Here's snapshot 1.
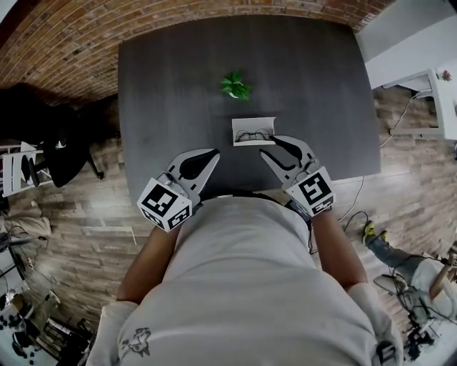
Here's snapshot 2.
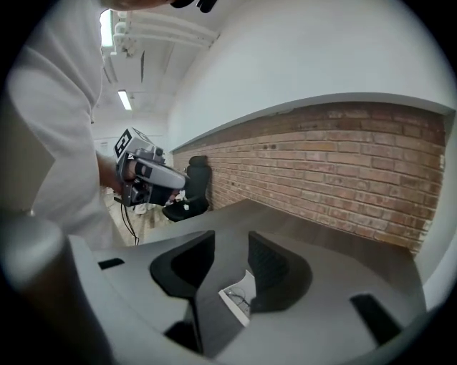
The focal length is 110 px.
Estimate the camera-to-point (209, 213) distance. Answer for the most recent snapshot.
71.4 cm

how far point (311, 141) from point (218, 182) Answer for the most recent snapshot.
108.0 cm

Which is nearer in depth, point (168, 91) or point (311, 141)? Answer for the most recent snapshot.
point (311, 141)

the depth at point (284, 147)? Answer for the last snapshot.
63.2 cm

